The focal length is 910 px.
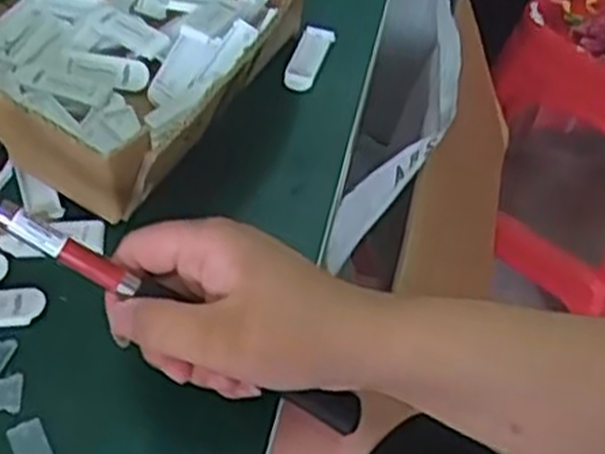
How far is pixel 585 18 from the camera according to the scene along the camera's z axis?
103.0 centimetres

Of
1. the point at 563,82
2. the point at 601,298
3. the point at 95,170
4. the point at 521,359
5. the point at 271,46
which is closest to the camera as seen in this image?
the point at 521,359

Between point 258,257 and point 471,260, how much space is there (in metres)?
0.794

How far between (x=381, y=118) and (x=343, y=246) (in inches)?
14.76

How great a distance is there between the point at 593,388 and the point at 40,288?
11.30 inches

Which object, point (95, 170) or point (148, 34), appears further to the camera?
point (148, 34)

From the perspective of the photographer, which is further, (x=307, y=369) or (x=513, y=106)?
(x=513, y=106)

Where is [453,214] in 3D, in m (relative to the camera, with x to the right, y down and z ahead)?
(0.188, -0.016, 1.134)

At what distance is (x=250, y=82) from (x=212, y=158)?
0.068 m

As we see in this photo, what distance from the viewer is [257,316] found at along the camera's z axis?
0.409 metres

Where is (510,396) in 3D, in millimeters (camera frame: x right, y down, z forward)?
(96, 78, 423)

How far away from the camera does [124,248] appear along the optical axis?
0.439 meters

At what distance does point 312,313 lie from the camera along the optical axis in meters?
0.415

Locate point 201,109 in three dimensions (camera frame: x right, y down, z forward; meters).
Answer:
(-0.055, -0.064, 0.494)

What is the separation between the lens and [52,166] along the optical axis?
19.78 inches

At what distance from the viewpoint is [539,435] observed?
0.431 m

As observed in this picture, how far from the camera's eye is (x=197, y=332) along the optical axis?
1.353ft

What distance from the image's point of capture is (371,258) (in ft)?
2.823

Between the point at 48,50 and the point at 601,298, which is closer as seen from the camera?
the point at 48,50

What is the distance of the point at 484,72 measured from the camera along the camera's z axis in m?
0.999

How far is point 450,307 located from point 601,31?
2.283 ft

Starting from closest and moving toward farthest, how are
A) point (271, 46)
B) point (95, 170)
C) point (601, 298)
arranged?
1. point (95, 170)
2. point (271, 46)
3. point (601, 298)

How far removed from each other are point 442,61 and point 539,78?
0.991 ft
